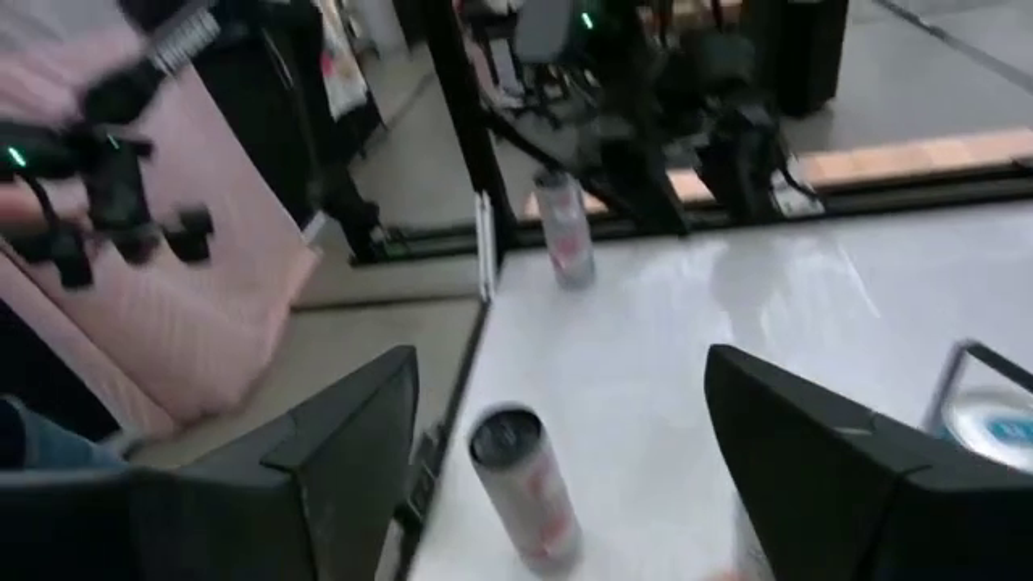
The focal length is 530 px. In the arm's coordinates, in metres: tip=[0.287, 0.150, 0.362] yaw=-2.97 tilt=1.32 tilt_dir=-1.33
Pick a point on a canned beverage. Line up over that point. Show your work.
Canned beverage: at (510, 451)
Spot straight below the gripper: below the image
Offset right in the image ≈ -0.069 m
Offset up in the image ≈ 0.151 m
Image right, in the arm's axes = (cos(yaw), sin(yaw)) = (cos(-2.97), sin(-2.97)) = (-0.985, -0.171)
Image up, in the arm's axes = (-sin(yaw), cos(yaw)) = (0.171, -0.985)
Move = offset right × image right + offset up × image up = -0.069 × (-0.985, -0.171) + 0.151 × (0.171, -0.985) = (0.094, -0.137) m
New position = tip + move = (0.287, 0.150) + (0.094, -0.137) = (0.381, 0.013) m
Length of the move = √(0.094² + (-0.137)²) = 0.166 m
Lined up before moving (within 0.02 m)? 0.166 ≥ 0.02, so no
